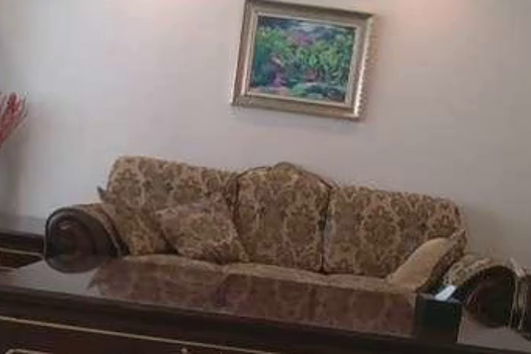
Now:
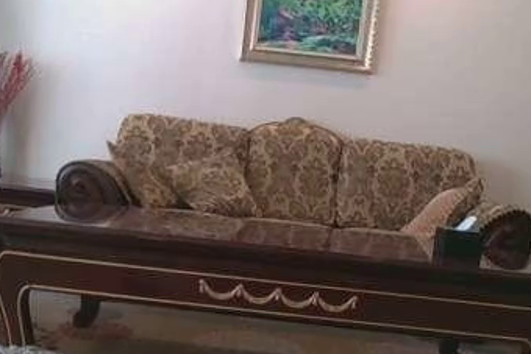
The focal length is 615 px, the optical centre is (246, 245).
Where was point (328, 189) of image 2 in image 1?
[316, 235]
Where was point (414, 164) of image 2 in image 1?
[400, 212]
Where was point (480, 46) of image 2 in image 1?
[466, 96]
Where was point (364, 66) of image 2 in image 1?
[353, 113]
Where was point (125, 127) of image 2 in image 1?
[116, 169]
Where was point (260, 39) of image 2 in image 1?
[251, 85]
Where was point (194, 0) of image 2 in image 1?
[187, 45]
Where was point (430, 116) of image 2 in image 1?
[417, 163]
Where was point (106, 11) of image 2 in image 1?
[101, 54]
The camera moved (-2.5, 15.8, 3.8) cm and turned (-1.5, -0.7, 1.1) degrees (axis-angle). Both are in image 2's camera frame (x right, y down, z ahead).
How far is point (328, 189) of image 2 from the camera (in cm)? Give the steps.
Match in image 1: (316, 235)
Lens distortion: small
Corrected for the turn = (316, 235) rotated by (1.5, 0.7, -1.1) degrees = (323, 217)
Parallax in y = 217 - 189 = 28 px
Pixels from centre = 217 - 245 = -28 px
Depth = (focal length * move down - pixels from centre * move ahead) / parallax = (615 * 15.8 - (-28) * 3.8) / 28 = (9717 - (-106.4)) / 28 = 9823.4 / 28 = 350.8 cm
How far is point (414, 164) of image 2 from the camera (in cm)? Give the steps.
Match in image 1: (400, 212)
Lens distortion: small
Corrected for the turn = (400, 212) rotated by (1.5, 0.7, -1.1) degrees = (407, 193)
Parallax in y = 193 - 164 = 29 px
Pixels from centre = 193 - 245 = -52 px
Depth = (focal length * move down - pixels from centre * move ahead) / parallax = (615 * 15.8 - (-52) * 3.8) / 29 = (9717 - (-197.6)) / 29 = 9914.6 / 29 = 341.9 cm
